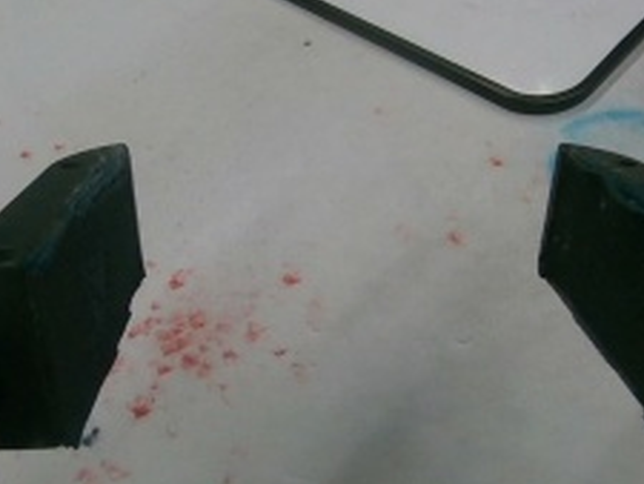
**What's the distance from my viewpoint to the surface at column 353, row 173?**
approximately 187 mm

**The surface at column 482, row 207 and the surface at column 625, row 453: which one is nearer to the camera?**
the surface at column 625, row 453

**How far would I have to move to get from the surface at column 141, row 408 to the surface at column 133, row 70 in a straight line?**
approximately 131 mm

